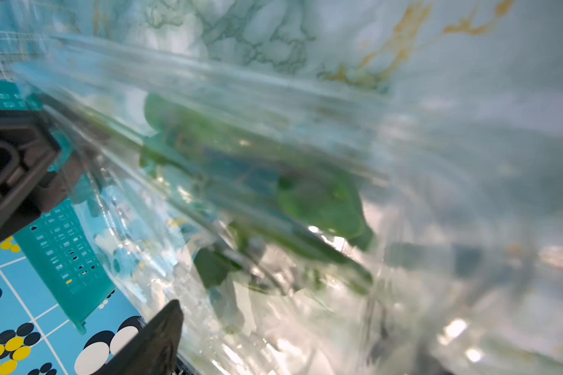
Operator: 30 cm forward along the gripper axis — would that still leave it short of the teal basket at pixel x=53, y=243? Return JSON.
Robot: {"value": false}
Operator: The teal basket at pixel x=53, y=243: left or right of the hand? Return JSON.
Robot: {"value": "left"}
